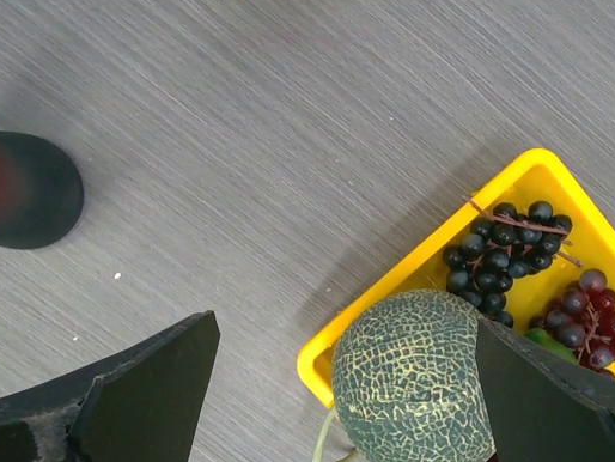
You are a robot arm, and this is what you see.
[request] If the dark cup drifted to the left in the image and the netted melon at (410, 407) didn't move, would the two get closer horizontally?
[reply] no
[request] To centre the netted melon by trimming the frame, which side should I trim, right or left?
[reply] left
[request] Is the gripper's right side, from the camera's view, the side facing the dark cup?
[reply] no
